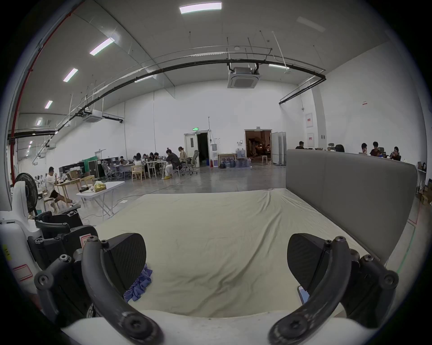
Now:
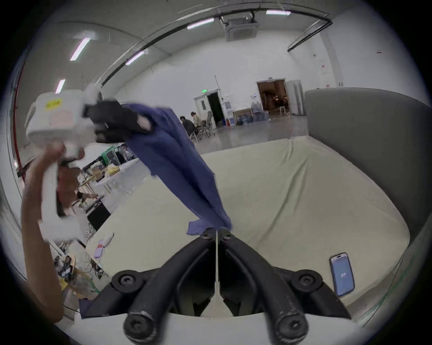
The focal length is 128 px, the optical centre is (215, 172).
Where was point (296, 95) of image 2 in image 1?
[279, 146]
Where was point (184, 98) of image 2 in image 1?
[176, 131]
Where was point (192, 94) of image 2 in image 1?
[184, 130]
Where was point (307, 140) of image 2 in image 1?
[283, 193]
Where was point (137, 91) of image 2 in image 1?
[134, 111]
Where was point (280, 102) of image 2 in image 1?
[263, 151]
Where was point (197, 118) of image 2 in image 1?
[183, 154]
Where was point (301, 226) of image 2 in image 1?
[273, 265]
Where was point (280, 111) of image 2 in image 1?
[262, 160]
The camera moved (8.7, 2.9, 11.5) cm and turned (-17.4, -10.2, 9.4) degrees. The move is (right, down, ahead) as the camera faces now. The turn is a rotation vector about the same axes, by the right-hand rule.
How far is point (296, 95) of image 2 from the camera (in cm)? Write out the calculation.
Match in image 1: (279, 146)
Lens distortion: too large to triangulate
Depth by eye ≈ 459.5 cm
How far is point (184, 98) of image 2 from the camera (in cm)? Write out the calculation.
Match in image 1: (176, 131)
Lens distortion: too large to triangulate
Depth by eye ≈ 629.0 cm
